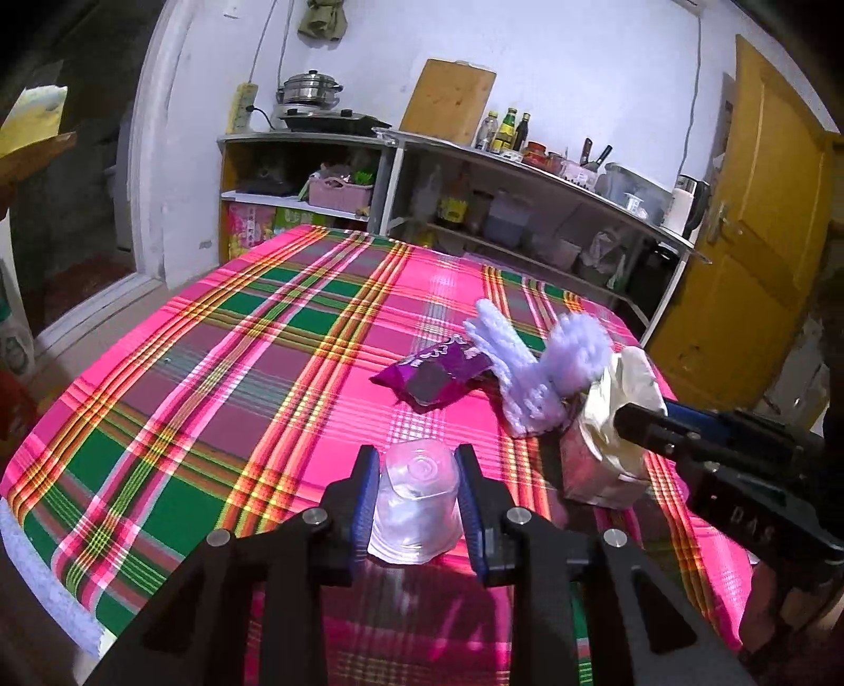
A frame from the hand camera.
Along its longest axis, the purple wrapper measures 7 cm.
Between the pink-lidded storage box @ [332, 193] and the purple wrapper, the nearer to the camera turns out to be the purple wrapper.
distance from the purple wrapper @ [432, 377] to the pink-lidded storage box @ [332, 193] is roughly 98 cm
